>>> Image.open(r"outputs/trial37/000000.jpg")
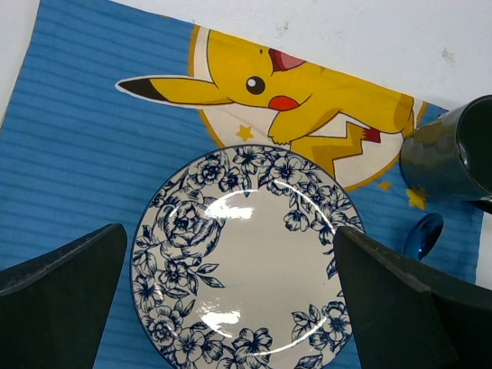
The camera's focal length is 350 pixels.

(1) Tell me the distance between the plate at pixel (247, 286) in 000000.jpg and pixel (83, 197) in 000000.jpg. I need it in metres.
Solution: Around 0.16 metres.
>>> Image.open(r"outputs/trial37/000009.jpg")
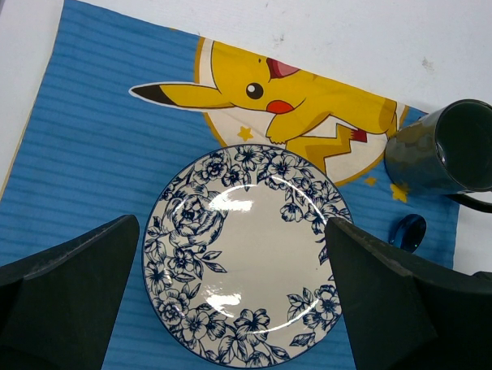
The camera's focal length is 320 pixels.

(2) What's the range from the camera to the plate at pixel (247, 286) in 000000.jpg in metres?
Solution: Around 0.32 metres.
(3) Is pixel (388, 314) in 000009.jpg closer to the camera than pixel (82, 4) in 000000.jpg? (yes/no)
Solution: Yes.
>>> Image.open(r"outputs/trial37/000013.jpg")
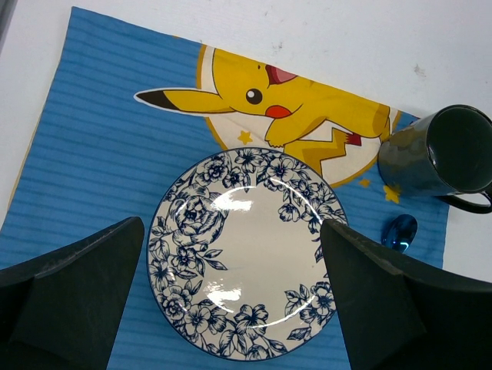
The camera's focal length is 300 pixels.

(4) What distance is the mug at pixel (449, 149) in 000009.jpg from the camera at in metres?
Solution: Around 0.36 metres.
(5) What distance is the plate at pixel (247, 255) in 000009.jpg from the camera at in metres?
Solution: Around 0.32 metres.
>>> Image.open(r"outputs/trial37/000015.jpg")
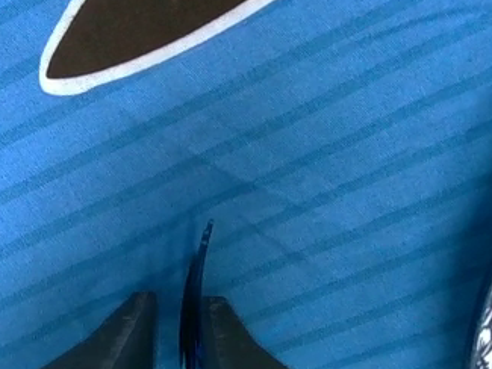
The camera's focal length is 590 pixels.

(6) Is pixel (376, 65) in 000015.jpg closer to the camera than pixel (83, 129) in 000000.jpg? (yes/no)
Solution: Yes.
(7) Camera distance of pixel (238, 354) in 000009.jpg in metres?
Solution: Around 0.30 metres.
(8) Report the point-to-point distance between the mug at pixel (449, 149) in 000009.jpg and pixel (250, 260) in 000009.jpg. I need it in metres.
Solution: Around 0.26 metres.
